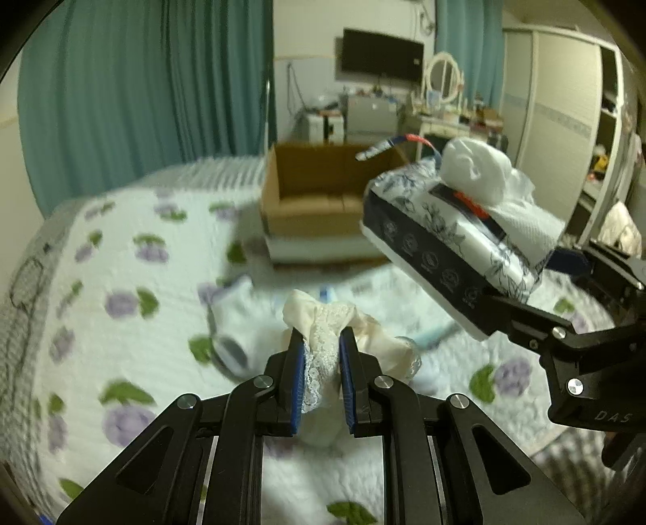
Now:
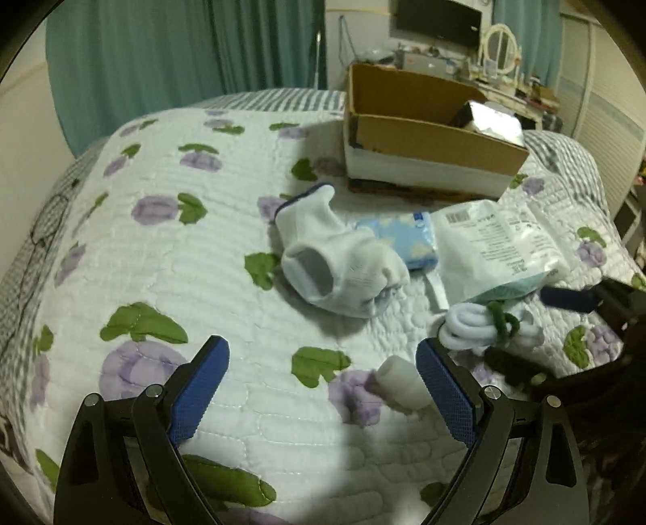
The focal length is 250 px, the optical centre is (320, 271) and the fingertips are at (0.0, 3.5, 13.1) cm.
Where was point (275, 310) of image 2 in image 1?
[213, 380]
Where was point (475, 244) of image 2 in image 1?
[375, 312]
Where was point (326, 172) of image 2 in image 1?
[254, 253]
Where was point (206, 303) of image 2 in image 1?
[164, 377]
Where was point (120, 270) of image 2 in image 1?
[103, 355]
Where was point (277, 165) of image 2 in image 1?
[215, 250]
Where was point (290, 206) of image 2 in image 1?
[218, 300]
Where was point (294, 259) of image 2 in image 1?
[221, 346]
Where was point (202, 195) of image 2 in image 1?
[154, 288]
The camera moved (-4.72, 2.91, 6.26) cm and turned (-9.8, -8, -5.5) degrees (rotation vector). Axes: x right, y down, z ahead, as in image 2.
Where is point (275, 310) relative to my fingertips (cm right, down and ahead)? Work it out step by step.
Same point in image 1: (213, 380)
Lens distortion: too large to triangulate
Depth: about 15.9 cm
Right of the camera = (x - centre x) * depth / focal length = (275 - 320) * 15.9 / 250 = -2.9 cm
Down from the camera = (y - centre y) * depth / focal length = (310 - 271) * 15.9 / 250 = 2.5 cm
Offset = (right, down, depth) - fingertips = (-2.9, 2.5, 15.9) - (0.0, 3.5, 13.1) = (-2.9, -1.0, 2.8) cm
If I closed now, would that point be between the fingertips? no
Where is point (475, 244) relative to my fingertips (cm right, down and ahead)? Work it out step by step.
Same point in image 1: (375, 312)
Lens distortion: too large to triangulate
Depth: about 18.9 cm
Right of the camera: about 13.7 cm
Down from the camera: about -2.4 cm
Offset = (right, down, depth) - fingertips = (13.7, -2.4, 18.9) - (0.0, 3.5, 13.1) = (13.7, -5.9, 5.8) cm
If I closed now, would that point be between the fingertips? no
